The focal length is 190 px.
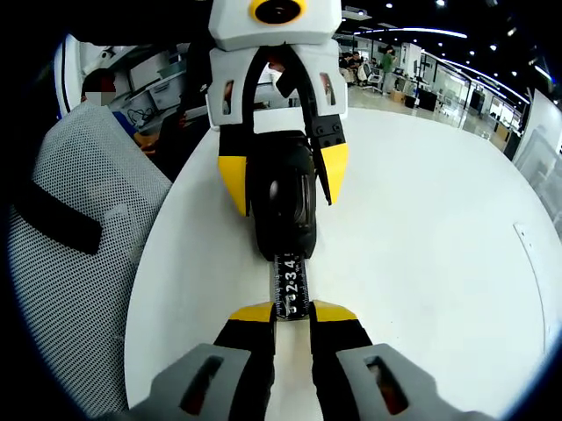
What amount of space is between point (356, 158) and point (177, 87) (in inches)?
49.86

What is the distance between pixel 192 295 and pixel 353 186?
204 mm

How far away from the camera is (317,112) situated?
0.374 ft

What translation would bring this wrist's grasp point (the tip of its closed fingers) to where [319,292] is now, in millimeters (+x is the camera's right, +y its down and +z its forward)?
(20, -2, 8)

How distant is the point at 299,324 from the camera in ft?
0.386

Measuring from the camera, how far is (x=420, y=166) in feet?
0.786

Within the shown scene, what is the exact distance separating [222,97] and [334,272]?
0.155 m

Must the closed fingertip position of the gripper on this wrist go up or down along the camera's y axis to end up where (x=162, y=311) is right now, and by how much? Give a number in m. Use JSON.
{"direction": "down", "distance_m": 0.024}

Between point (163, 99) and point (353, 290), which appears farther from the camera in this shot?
point (163, 99)

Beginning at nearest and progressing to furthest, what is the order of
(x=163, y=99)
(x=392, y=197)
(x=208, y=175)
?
(x=392, y=197) → (x=208, y=175) → (x=163, y=99)

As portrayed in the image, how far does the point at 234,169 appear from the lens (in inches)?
4.80

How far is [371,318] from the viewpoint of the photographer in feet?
0.375

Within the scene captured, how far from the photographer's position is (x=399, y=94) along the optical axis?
2.964 metres

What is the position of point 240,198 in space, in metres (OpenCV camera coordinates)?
(-0.035, -0.012, 0.132)

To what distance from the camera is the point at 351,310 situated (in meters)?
0.121

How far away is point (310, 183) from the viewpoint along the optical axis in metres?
0.117

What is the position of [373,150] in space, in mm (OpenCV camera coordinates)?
(138, -105, 266)

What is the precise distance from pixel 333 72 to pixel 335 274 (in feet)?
0.508

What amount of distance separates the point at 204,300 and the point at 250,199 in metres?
0.092

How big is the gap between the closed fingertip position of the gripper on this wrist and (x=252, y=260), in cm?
5.1

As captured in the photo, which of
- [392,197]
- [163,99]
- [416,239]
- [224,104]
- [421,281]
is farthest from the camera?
[163,99]

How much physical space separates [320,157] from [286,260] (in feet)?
0.259

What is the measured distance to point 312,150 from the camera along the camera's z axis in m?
0.129

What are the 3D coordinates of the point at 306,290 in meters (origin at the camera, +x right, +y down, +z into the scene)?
(0.013, 0.053, 0.123)

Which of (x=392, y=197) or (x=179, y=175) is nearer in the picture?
(x=392, y=197)

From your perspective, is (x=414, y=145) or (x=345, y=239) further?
(x=414, y=145)

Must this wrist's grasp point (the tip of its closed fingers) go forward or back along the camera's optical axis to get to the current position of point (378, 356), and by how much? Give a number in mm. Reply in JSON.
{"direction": "back", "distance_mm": 78}
